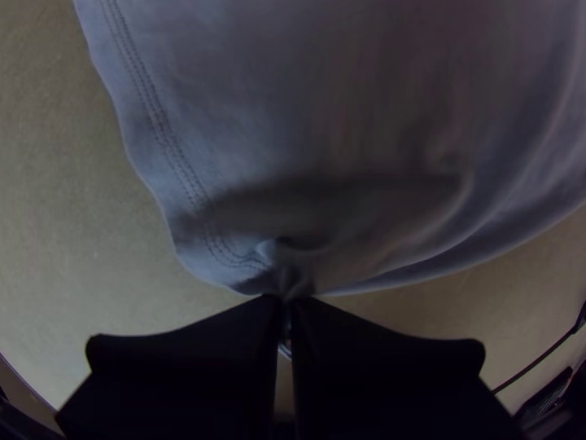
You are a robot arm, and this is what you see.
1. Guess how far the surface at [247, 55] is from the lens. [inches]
about 3 in
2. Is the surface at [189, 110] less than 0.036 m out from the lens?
no
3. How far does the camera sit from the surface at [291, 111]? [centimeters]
about 9 cm
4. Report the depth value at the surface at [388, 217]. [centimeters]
about 10 cm
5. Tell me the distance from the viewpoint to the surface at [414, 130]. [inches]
about 4 in
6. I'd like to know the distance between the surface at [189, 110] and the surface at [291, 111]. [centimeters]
about 3 cm
